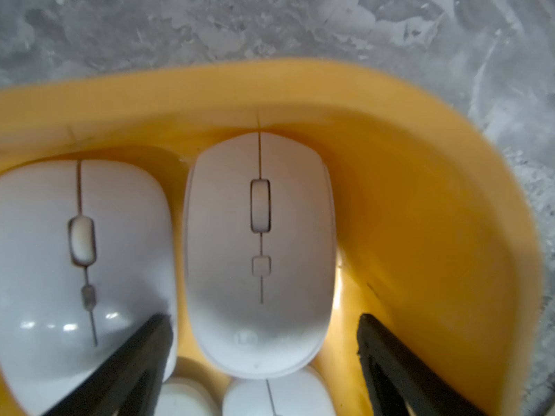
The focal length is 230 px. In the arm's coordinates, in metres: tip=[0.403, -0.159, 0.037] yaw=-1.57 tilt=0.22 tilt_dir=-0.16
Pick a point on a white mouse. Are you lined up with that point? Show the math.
White mouse: pixel (270, 341)
Spot straight below the gripper: (264, 329)
Error right in the picture ~ 0.001 m
Error up in the picture ~ 0.008 m (as if seen from straight overhead; perspective puts the point's pixel below the landing spot)
Picture right, in the arm's axes = (cos(yaw), sin(yaw)) = (cos(-1.57), sin(-1.57)) = (0.001, -1.000)
Picture up, in the arm's axes = (-sin(yaw), cos(yaw)) = (1.000, 0.001)
Move = error right * picture right + error up * picture up = 0.001 * (0.001, -1.000) + 0.008 * (1.000, 0.001) = (0.008, -0.001) m
Goal = tip + move = (0.403, -0.159) + (0.008, -0.001) = (0.411, -0.160) m
Length of the move = sqrt(0.008**2 + (-0.001)**2) = 0.008 m
Lined up (within 0.02 m)? 0.008 < 0.02, so yes
